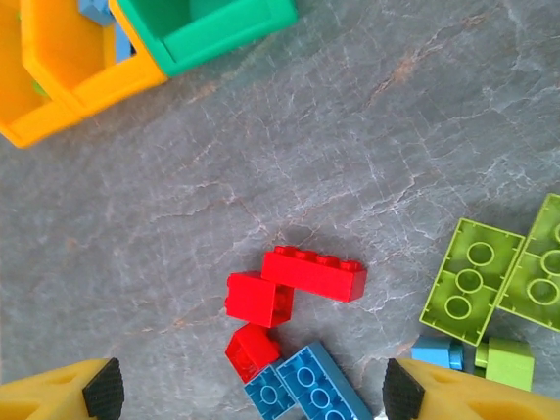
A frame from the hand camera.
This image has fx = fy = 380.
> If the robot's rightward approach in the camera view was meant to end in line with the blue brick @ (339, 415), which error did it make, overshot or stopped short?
stopped short
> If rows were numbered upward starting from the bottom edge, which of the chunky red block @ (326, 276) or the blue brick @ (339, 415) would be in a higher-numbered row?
the chunky red block
